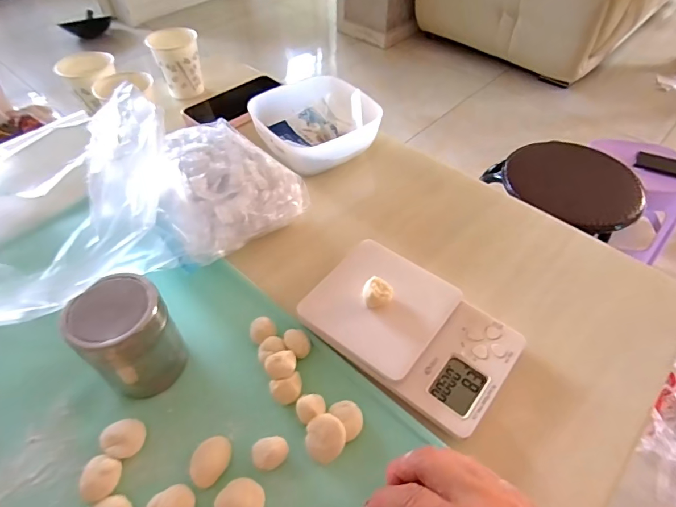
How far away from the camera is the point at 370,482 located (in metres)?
0.32

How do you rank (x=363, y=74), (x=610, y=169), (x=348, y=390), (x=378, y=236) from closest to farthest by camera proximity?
(x=348, y=390), (x=378, y=236), (x=610, y=169), (x=363, y=74)

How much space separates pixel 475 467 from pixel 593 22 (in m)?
2.50

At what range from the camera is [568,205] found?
0.97 metres

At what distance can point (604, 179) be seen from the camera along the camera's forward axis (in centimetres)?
97.3

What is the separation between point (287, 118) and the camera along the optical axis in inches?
24.13

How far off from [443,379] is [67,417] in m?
0.31

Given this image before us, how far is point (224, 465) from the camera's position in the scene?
320 mm

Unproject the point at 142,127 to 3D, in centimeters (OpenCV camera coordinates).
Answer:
(-15.1, -9.8, 33.1)

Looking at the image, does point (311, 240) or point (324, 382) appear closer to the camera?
point (324, 382)

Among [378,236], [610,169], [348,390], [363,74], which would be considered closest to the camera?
[348,390]

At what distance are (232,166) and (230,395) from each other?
0.23 meters

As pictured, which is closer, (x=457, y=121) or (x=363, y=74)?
(x=457, y=121)

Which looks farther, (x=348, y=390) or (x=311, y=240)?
(x=311, y=240)

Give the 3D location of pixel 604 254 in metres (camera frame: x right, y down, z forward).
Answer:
(0.288, 0.002, 0.464)

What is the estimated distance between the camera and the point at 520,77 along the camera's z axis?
2.50 m

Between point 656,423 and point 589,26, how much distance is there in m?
1.91

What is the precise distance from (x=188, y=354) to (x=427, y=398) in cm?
21.2

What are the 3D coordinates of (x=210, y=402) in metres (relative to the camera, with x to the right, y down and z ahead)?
(-0.107, 0.125, 0.357)

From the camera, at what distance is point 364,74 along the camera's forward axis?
2.64 meters

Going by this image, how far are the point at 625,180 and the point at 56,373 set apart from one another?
1114mm

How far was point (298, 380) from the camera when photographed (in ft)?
1.16

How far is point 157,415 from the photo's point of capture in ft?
1.14
